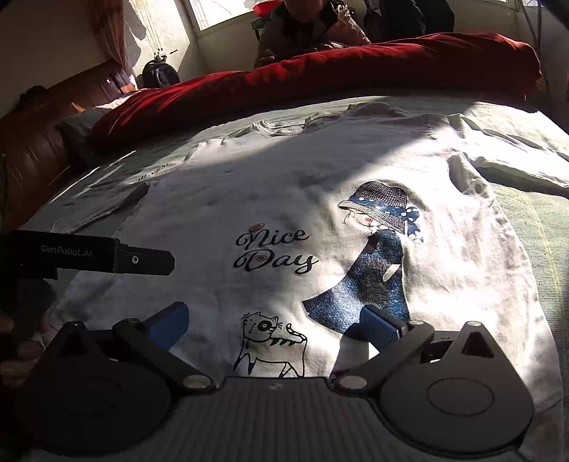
Query: Is point <306, 108> nearer to the camera than point <262, 370>, or the other way round?
Result: point <262, 370>
Query: Which is farther out, point <113, 68> or point <268, 135>?
Result: point <113, 68>
Query: How much deeper does point <141, 87> sit in the image than point <113, 206>?
Result: approx. 111.3 cm
